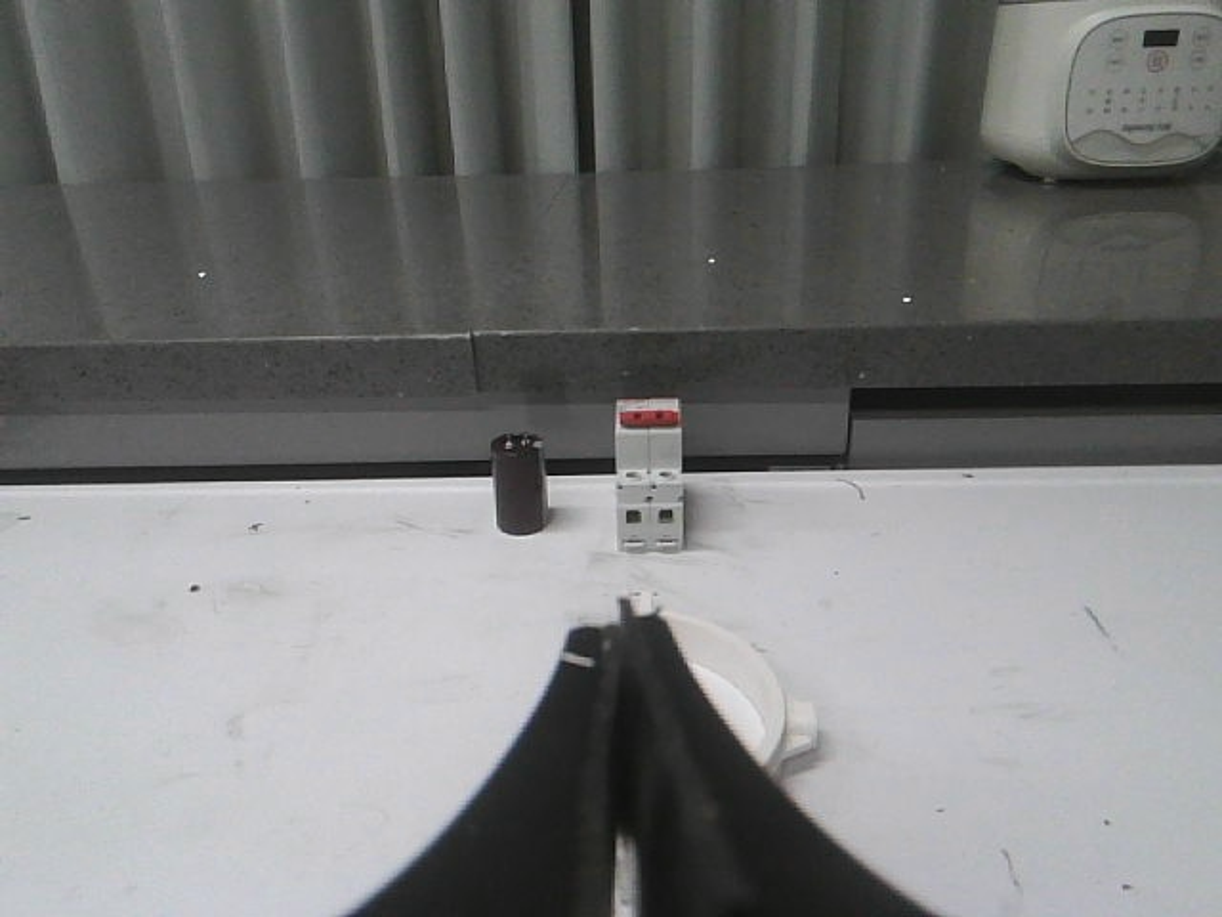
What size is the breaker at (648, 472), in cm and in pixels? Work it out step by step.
True size ≈ 8.0 cm
Opposite edges: (647, 400), (651, 549)
Size in the image = √((651 − 647)² + (549 − 400)²) = 149 px
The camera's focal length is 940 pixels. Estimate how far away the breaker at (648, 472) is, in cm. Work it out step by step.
Depth = focal length × true size ÷ size in the image = 940 × 8.0 ÷ 149 = 50.5 cm
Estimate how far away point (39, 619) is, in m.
0.472
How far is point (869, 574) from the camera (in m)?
0.481
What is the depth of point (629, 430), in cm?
49.4
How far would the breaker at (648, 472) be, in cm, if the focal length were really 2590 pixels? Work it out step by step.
Depth = focal length × true size ÷ size in the image = 2590 × 8.0 ÷ 149 = 139.1 cm
